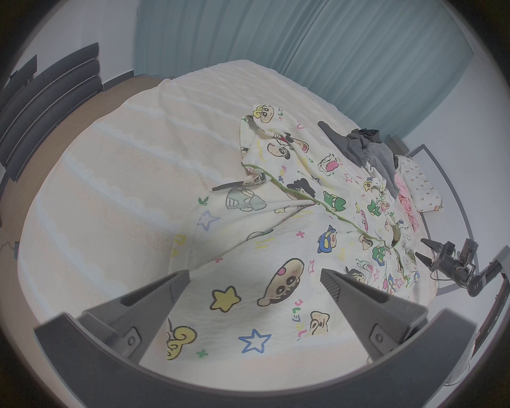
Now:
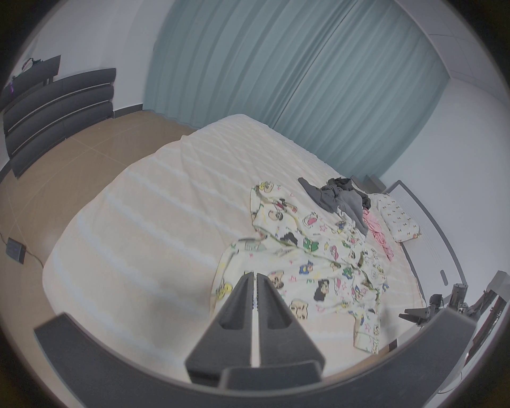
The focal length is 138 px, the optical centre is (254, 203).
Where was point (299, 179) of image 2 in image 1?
[319, 123]
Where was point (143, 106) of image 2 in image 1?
[134, 72]
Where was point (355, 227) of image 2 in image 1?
[386, 187]
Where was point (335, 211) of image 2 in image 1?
[364, 165]
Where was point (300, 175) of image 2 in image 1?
[320, 119]
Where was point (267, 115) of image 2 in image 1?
[274, 63]
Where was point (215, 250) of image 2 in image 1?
[194, 211]
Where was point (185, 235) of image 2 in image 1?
[146, 190]
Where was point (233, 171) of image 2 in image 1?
[231, 106]
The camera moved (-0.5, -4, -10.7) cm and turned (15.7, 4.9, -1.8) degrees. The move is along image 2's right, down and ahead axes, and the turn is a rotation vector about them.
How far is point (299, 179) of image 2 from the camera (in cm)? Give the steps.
In image 1: (319, 123)
Lens distortion: too large to triangulate
Depth by eye ≈ 60.2 cm
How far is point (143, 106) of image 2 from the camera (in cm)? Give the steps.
In image 1: (134, 72)
Lens distortion: too large to triangulate
Depth by eye ≈ 125.0 cm
